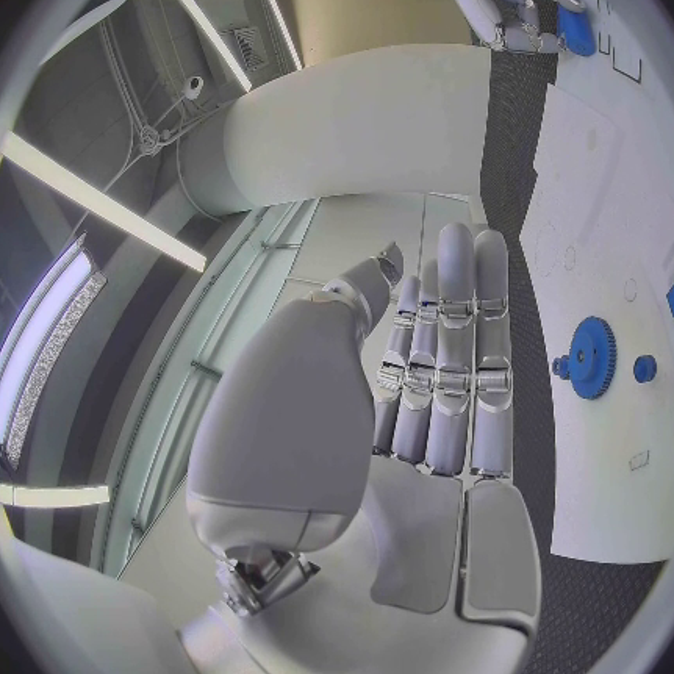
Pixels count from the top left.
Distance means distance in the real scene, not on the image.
The segment joining pixel (416, 130) and pixel (360, 204) has a length of 938 mm.
Of the pair pixel (416, 130) and pixel (172, 269), the one farther out is pixel (172, 269).
Pixel (222, 250) has a depth from the camera of 1584 mm.
From the lens, pixel (360, 204) is about 1679 mm away.
The estimated depth of pixel (268, 132) from the camera is 1000 mm.
As the crow flies, pixel (222, 250) to pixel (268, 132) is 884 mm.
